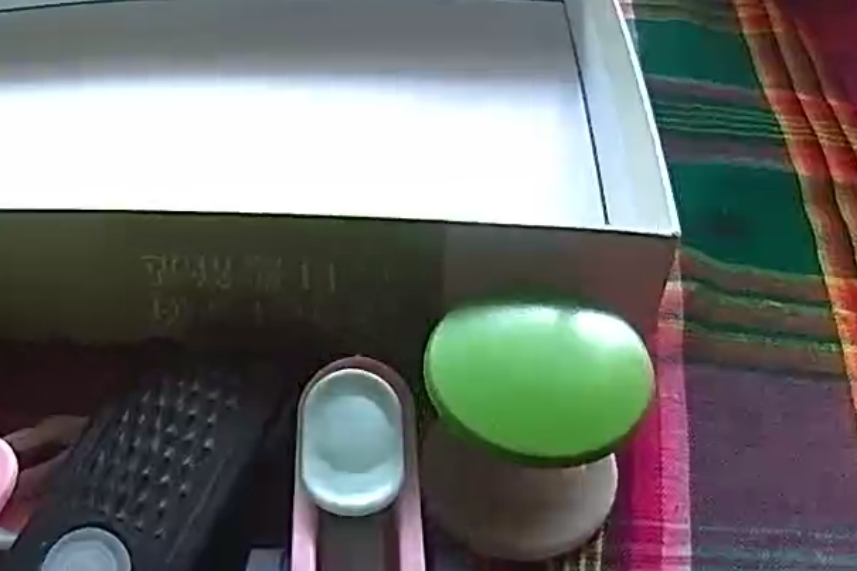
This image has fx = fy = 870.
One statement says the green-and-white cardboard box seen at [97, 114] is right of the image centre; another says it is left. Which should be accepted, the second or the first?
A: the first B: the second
B
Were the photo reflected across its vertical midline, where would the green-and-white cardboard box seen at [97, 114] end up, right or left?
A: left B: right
B
